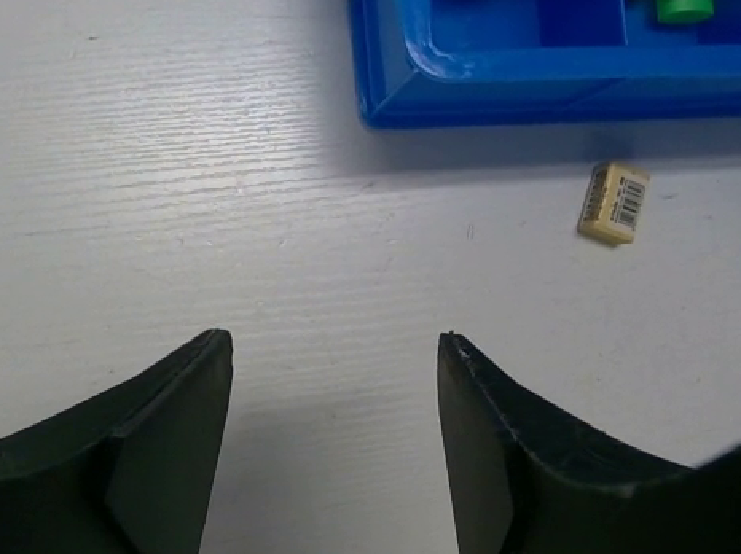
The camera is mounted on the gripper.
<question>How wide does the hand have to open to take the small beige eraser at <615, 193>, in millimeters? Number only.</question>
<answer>23</answer>
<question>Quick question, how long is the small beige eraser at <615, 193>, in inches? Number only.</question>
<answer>1.4</answer>
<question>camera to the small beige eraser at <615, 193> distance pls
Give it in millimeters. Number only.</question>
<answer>277</answer>
